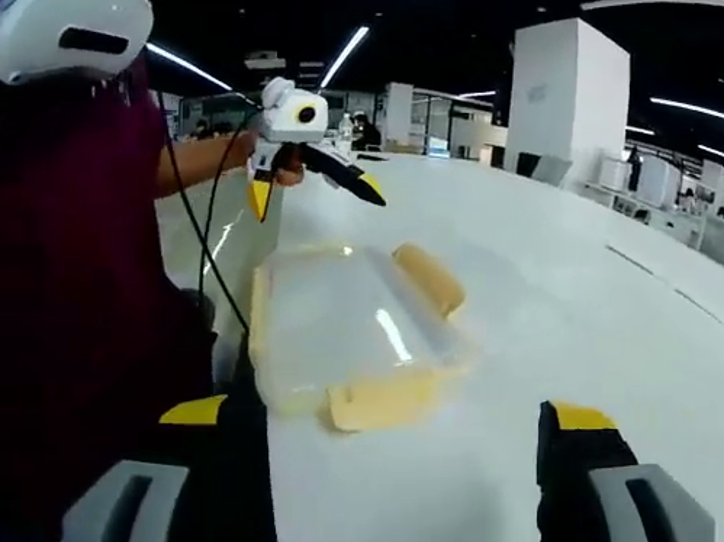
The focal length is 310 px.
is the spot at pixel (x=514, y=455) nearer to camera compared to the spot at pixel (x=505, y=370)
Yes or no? yes
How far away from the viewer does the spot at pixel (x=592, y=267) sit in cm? Looks like 36.0 centimeters.
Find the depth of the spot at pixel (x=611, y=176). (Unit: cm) Somewhere near 197.1 centimeters.
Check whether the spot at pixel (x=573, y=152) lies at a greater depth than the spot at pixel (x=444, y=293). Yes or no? yes
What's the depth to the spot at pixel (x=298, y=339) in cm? Close to 21.3 centimeters.
